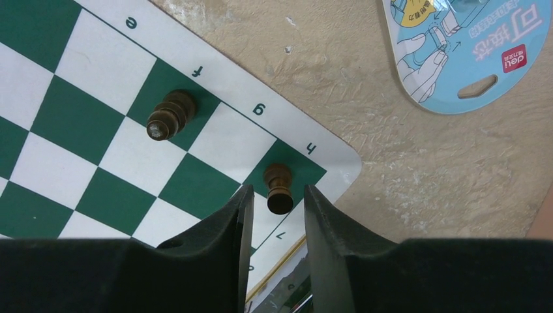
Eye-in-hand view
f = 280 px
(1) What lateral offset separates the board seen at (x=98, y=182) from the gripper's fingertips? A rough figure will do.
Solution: left: 4 inches
